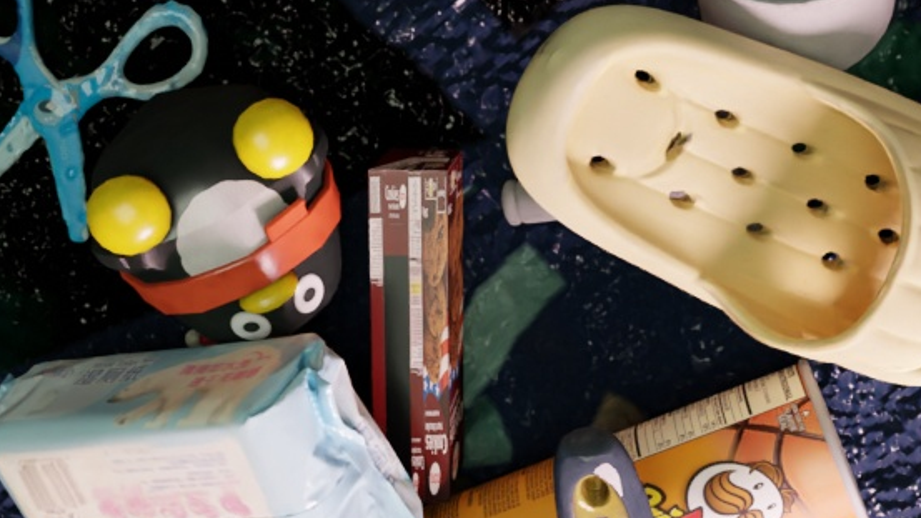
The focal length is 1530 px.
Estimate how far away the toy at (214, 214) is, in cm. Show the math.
Edge pixels: (214, 86), (214, 342)
Physical size ≈ 10.5 cm
Size in pixels = 342 - 86 = 256 px
Distance = focal length * physical size / size in pixels = 1530 * 10.5 / 256 = 62.8 cm
